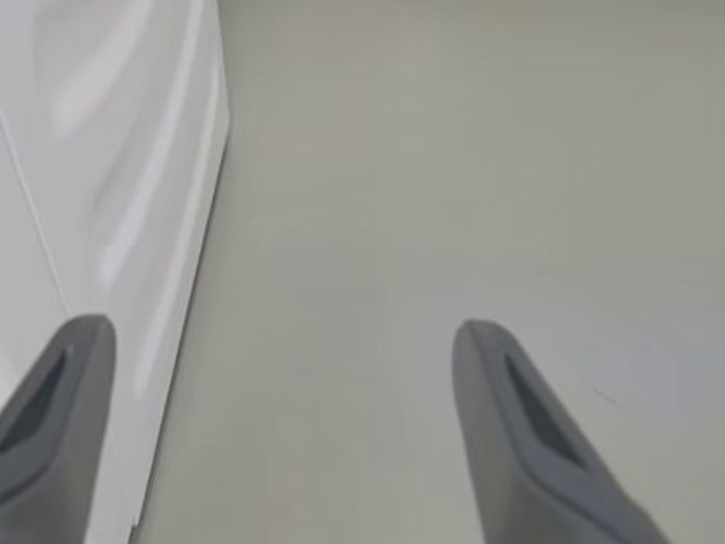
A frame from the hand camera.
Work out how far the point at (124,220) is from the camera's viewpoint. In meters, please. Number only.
0.419

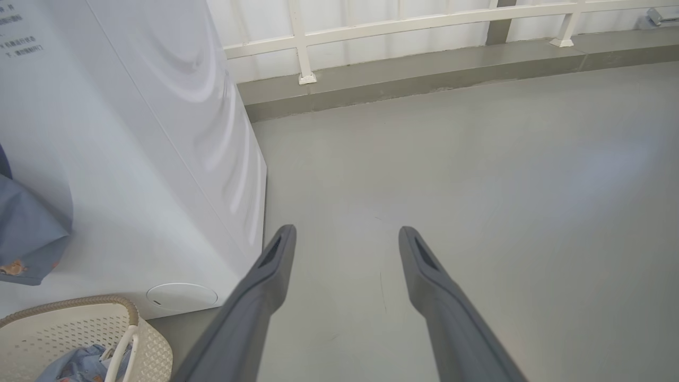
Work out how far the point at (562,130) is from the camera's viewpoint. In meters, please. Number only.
0.742

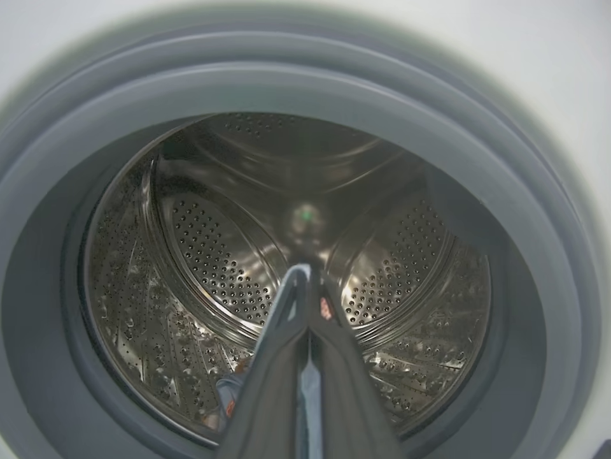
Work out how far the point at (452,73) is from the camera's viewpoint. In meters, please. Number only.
0.104

